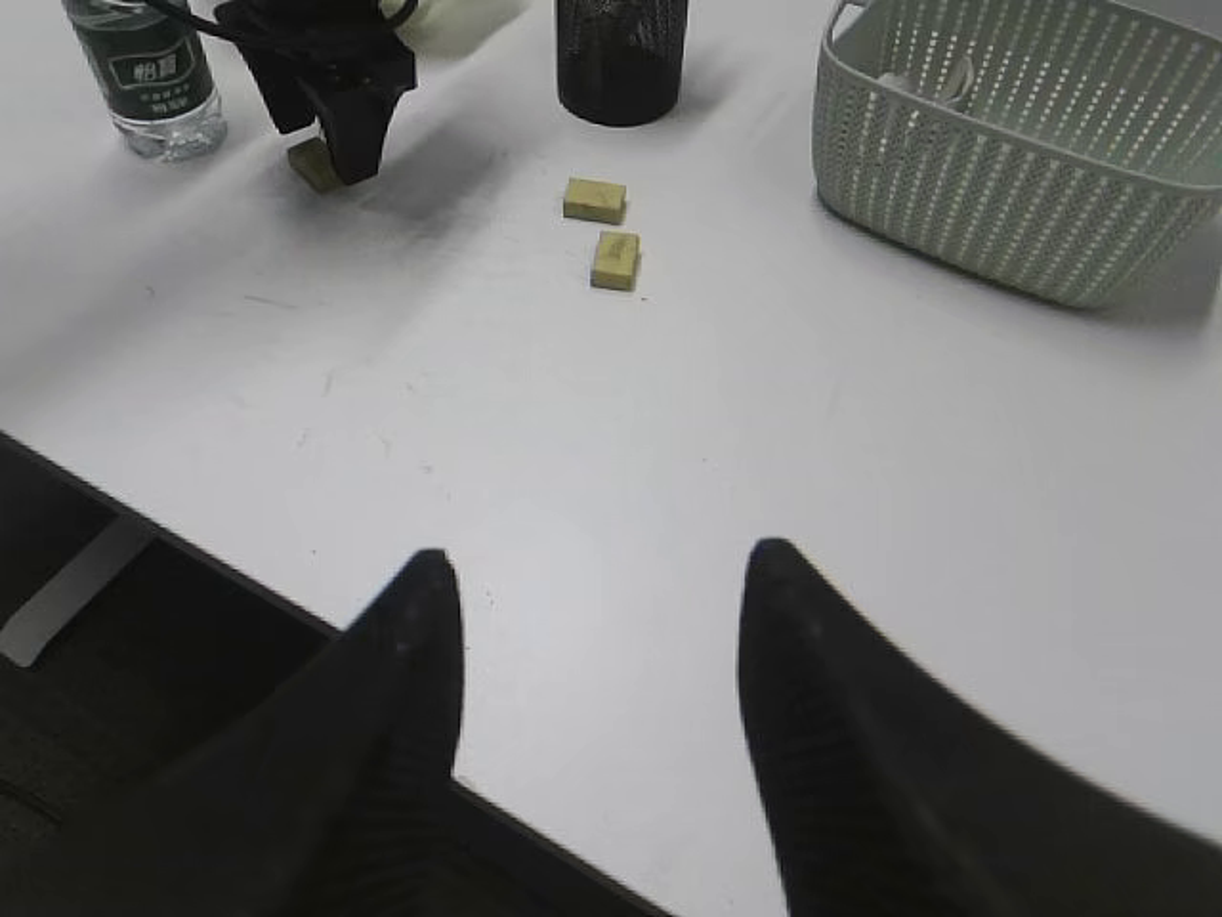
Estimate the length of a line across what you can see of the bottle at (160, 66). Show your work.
Real size ~ 5.5 cm
Edges: (102, 91), (201, 49)
Size in pixels = sqrt((201 - 102)**2 + (91 - 49)**2) = 108 px
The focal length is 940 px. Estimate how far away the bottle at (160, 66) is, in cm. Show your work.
Depth = focal length * real size / size in pixels = 940 * 5.5 / 108 = 47.9 cm
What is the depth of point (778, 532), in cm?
39.1
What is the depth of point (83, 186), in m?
0.517
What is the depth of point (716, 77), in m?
0.602
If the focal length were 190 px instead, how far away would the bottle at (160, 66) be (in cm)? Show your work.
Depth = focal length * real size / size in pixels = 190 * 5.5 / 108 = 9.7 cm
